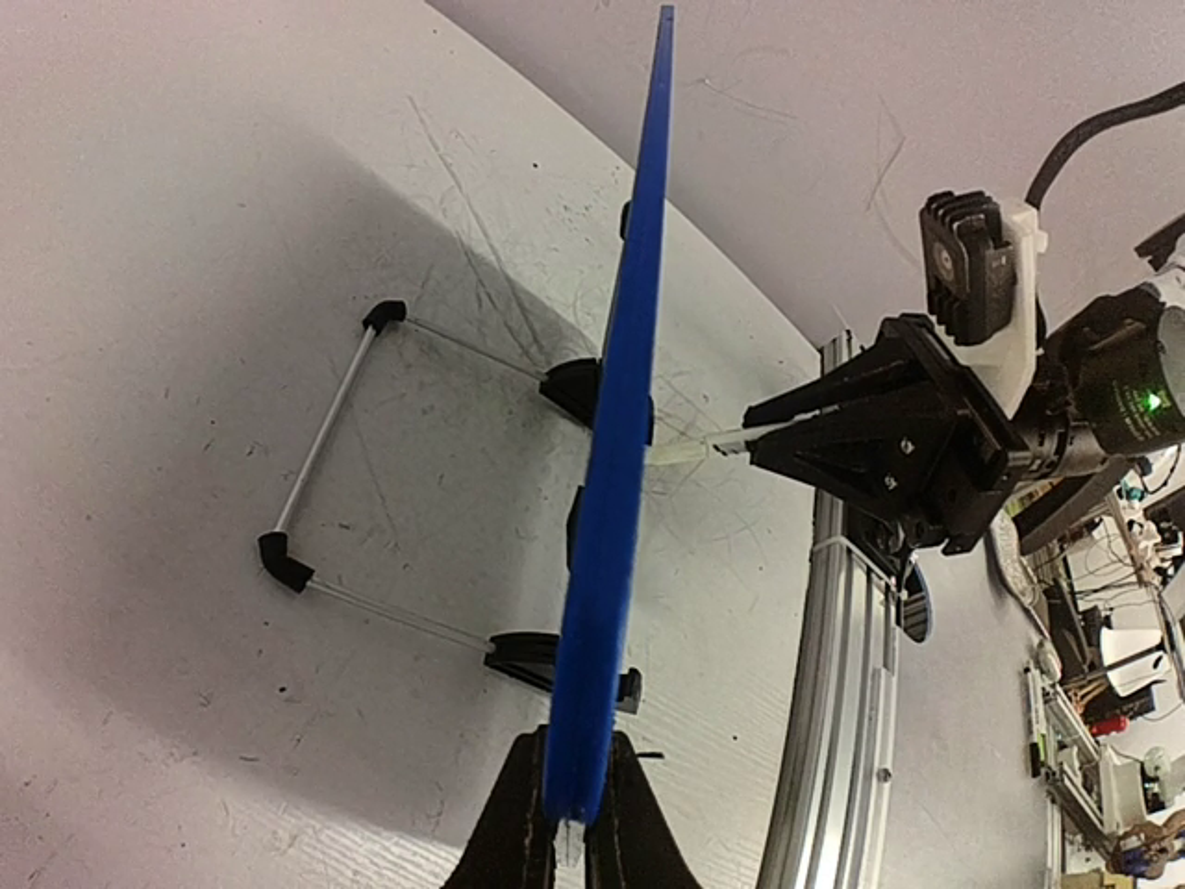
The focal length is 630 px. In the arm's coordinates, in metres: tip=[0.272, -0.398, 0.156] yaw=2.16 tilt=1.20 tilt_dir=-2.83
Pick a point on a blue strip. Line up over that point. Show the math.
Blue strip: pixel (598, 584)
Spot straight below the gripper: (333, 789)
Offset right in the image ≈ -0.027 m, after correcting for the viewing angle (in raw pixels, the point is right of the landing spot)
Offset up in the image ≈ 0.008 m
Image right, in the arm's axes = (cos(yaw), sin(yaw)) = (cos(2.16), sin(2.16)) = (-0.556, 0.831)
Image up, in the arm's axes = (-sin(yaw), cos(yaw)) = (-0.831, -0.556)
Move = offset right · image right + offset up · image up = -0.027 · (-0.556, 0.831) + 0.008 · (-0.831, -0.556) = (0.008, -0.027) m
Goal = tip + move = (0.272, -0.398) + (0.008, -0.027) = (0.280, -0.425) m
Distance to move = √(0.008² + (-0.027)²) = 0.028 m
Lined up before moving (within 0.02 m)? 0.028 ≥ 0.02, so no
